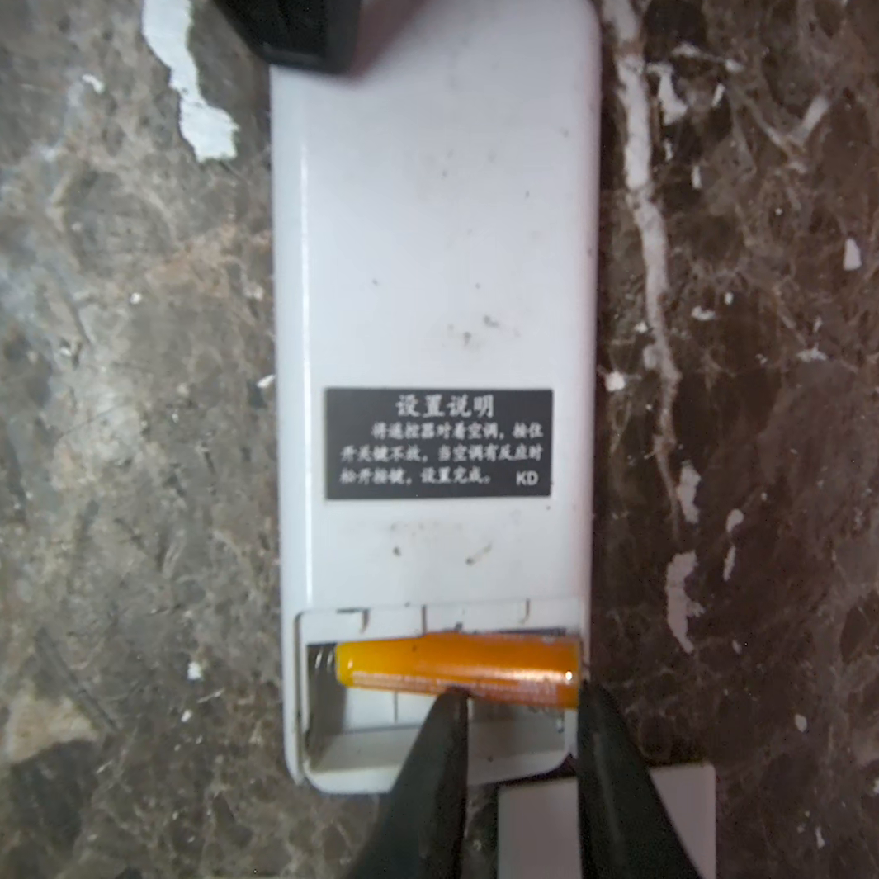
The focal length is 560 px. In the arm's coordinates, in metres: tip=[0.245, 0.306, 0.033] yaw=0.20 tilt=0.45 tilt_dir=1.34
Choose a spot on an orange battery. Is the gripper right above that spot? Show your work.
Orange battery: at (503, 667)
Where the gripper would land: (510, 721)
Gap right in the picture ≈ -0.001 m
Gap up in the picture ≈ 0.009 m
Picture right, in the arm's axes = (cos(yaw), sin(yaw)) = (cos(0.20), sin(0.20)) = (0.980, 0.199)
Picture up, in the arm's axes = (-sin(yaw), cos(yaw)) = (-0.199, 0.980)
Move = gap right × picture right + gap up × picture up = -0.001 × (0.980, 0.199) + 0.009 × (-0.199, 0.980) = (-0.003, 0.009) m
Target = tip + move = (0.245, 0.306) + (-0.003, 0.009) = (0.242, 0.315) m
Distance to move = √((-0.003)² + 0.009²) = 0.009 m
Lined up (within 0.02 m)? 0.009 < 0.02, so yes
